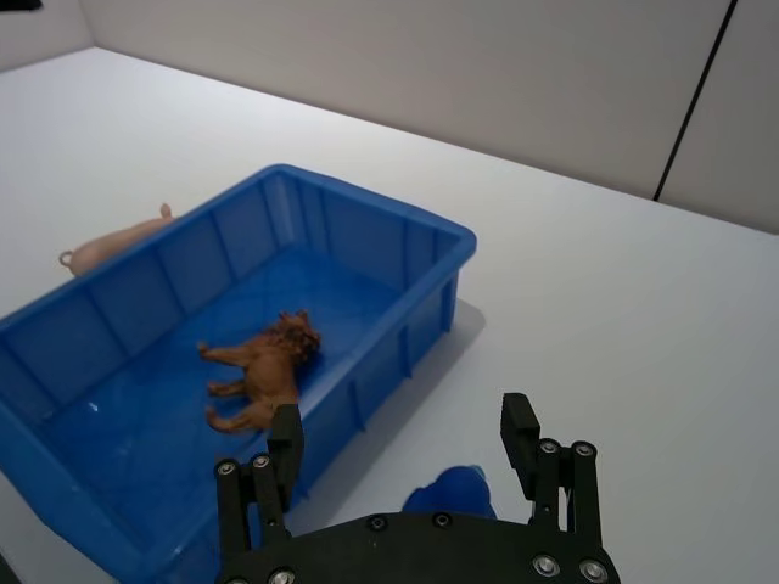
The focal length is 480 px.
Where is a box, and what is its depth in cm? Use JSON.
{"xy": [366, 201], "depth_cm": 33.3}
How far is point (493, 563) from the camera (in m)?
0.100
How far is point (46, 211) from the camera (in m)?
0.480
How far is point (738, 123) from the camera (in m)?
0.383
